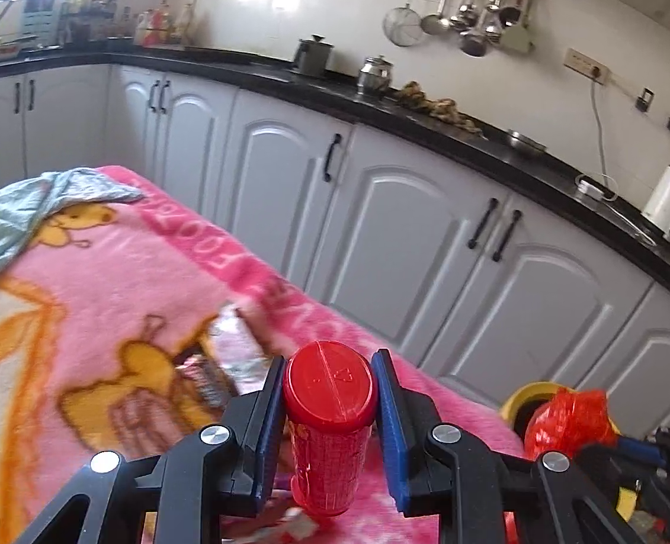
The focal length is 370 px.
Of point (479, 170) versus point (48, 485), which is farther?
point (479, 170)

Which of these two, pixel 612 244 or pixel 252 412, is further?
pixel 612 244

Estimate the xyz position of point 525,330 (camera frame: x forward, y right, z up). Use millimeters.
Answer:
(782, 457, -137)

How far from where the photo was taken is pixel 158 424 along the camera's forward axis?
24.0cm

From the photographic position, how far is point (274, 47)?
142.4 cm

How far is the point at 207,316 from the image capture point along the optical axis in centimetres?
35.3

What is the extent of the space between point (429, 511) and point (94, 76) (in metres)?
1.769

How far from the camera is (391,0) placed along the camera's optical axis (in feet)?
3.636

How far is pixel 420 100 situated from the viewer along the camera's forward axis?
3.559ft

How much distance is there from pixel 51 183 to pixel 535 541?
67.9cm

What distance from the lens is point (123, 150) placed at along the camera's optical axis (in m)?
1.343

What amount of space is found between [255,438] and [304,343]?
11.39 inches

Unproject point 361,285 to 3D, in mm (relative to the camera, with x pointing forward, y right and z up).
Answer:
(979, 72, -35)

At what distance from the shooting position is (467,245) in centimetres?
79.0

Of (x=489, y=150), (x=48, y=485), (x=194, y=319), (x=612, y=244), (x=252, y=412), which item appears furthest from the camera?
(x=489, y=150)

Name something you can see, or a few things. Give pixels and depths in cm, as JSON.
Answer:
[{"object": "red plastic tube container", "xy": [329, 425], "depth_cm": 9.3}, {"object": "pink blanket", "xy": [89, 319], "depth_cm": 29.5}]

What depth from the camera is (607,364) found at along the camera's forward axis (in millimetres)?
684

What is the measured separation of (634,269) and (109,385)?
905mm
